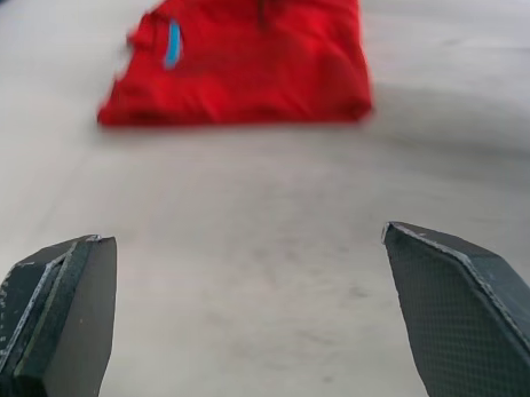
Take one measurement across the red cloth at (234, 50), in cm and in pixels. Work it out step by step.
True size ≈ 20.3 cm
Endpoints: (134, 52), (361, 48)
Apparent size = √((361 - 134)² + (52 - 48)²) = 227 px
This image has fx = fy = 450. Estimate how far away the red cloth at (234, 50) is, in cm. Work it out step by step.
Distance = focal length × true size / apparent size = 450 × 20.3 / 227 = 40.2 cm
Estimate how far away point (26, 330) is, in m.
0.06
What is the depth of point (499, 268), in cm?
6.9
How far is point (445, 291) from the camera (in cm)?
7.4
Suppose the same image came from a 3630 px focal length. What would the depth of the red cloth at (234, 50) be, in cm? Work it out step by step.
Distance = focal length × true size / apparent size = 3630 × 20.3 / 227 = 324.6 cm
